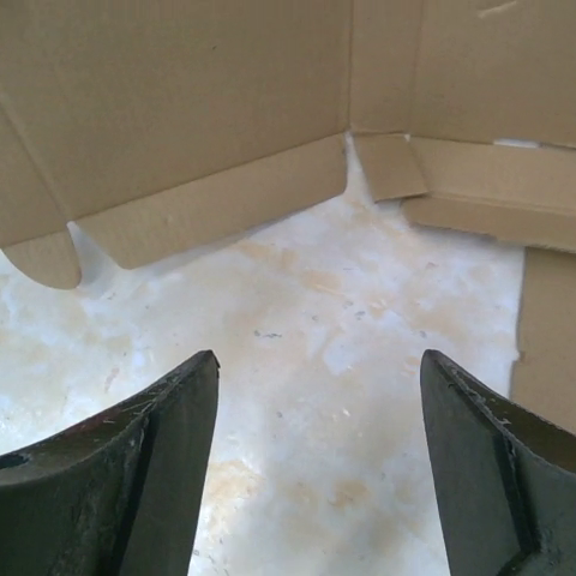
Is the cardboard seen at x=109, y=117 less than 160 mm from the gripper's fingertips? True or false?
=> true
